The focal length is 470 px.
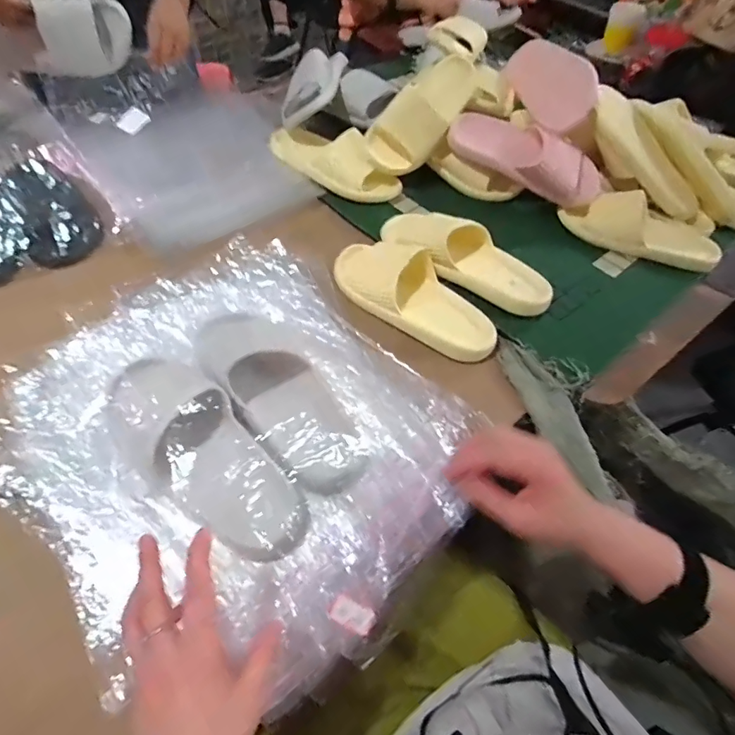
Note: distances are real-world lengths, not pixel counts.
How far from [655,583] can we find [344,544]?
265mm

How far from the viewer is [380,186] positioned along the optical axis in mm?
845

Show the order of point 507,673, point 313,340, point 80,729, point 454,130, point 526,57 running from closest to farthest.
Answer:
point 80,729, point 507,673, point 313,340, point 454,130, point 526,57

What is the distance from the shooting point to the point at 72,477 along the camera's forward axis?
18.46 inches

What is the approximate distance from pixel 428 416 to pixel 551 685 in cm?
28.0

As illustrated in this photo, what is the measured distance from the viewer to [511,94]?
0.931 m

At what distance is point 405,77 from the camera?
1.169m

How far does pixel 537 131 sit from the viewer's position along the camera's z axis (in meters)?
0.790

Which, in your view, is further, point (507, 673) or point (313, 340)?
point (313, 340)

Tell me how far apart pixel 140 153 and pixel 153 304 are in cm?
41.2

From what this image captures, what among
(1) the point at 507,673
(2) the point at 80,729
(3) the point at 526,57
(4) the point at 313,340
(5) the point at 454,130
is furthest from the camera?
(3) the point at 526,57

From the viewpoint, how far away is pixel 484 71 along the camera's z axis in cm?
99.6

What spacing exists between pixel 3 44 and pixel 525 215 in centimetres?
103.2

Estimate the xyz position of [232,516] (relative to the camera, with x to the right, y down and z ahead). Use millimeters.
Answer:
(-125, 137, 436)

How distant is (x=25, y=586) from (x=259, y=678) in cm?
27.0

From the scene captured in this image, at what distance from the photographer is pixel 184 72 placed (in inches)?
38.17

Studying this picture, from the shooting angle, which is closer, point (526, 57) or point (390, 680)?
point (390, 680)

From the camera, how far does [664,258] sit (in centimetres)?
78.0

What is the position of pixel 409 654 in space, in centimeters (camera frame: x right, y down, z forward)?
(4.4, 30.9, 51.9)

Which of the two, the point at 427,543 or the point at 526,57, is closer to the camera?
the point at 427,543

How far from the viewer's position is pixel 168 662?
1.042 ft

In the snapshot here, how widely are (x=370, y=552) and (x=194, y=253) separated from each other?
1.750 feet

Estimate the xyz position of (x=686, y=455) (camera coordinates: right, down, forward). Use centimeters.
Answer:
(46.2, 12.7, 70.1)
